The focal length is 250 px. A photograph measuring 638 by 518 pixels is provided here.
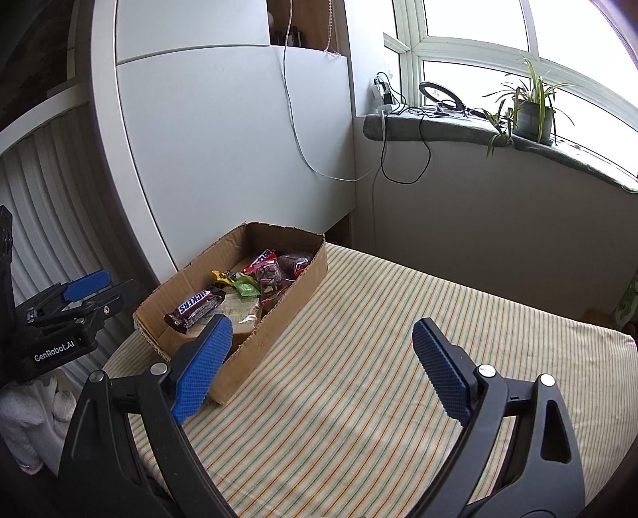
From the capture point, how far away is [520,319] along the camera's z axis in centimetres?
25.1

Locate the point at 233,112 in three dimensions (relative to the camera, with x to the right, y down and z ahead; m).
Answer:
(-0.153, -0.246, 0.365)

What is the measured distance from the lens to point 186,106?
0.952 ft

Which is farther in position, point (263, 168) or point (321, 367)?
point (263, 168)

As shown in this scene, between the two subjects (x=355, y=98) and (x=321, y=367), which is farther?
(x=355, y=98)

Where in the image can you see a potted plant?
(532, 112)

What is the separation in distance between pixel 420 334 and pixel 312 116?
57.0 cm

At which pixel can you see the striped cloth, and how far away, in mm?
[399,359], 248 mm

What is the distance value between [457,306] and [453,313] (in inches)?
0.61

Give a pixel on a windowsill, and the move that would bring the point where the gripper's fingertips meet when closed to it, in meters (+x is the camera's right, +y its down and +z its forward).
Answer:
[459,128], offset (0.362, -0.360, 0.377)

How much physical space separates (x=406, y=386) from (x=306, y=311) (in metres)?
0.162

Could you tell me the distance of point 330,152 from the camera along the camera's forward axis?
0.636 meters

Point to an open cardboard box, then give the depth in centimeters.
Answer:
[287,303], 27.5 centimeters

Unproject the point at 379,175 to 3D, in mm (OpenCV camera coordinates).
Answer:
(182, -237, 717)

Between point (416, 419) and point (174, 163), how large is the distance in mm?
455

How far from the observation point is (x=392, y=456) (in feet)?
0.518

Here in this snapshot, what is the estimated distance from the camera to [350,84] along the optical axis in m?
0.611

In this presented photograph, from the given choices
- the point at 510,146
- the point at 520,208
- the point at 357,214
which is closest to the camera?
the point at 510,146

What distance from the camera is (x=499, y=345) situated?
231 mm

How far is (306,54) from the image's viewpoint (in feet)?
1.444

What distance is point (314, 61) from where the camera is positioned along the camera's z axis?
18.39 inches
